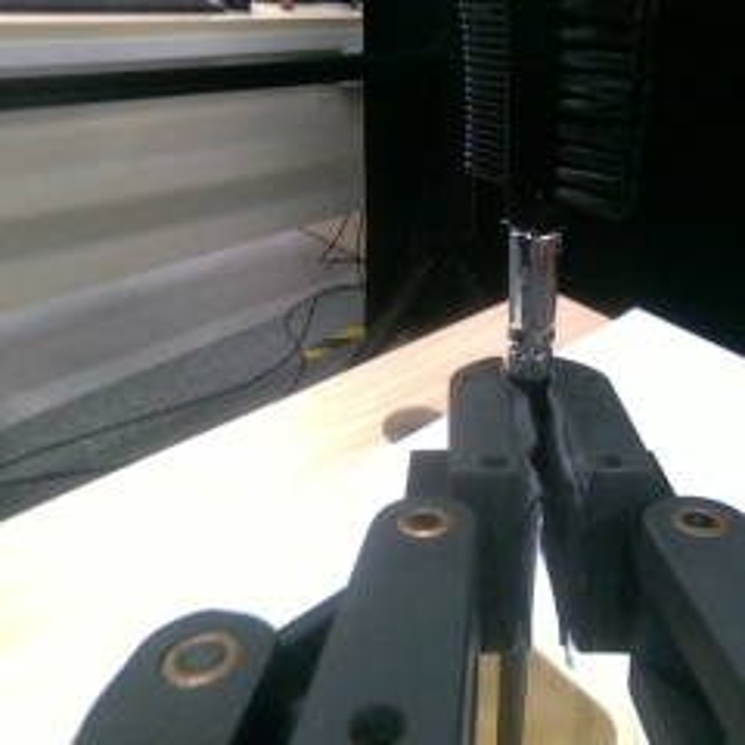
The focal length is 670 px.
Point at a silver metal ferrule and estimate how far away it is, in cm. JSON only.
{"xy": [535, 246], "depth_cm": 9.1}
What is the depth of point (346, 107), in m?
1.616
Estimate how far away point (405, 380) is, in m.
0.498
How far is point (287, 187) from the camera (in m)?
1.588
